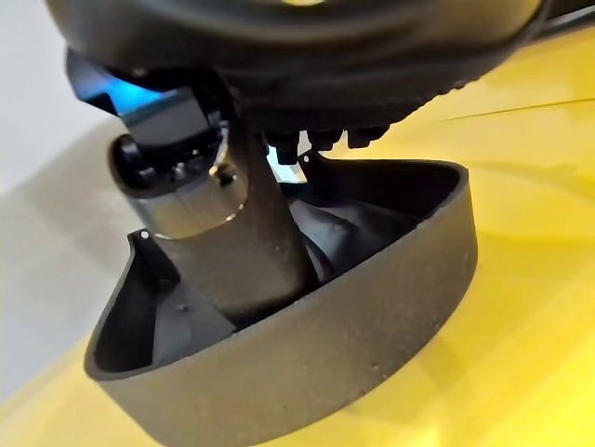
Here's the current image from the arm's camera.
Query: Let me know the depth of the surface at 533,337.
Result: The surface at 533,337 sits about 10.1 centimetres away.
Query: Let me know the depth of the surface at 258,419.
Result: The surface at 258,419 sits about 6.2 centimetres away.
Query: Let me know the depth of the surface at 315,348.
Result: The surface at 315,348 sits about 6.2 centimetres away.
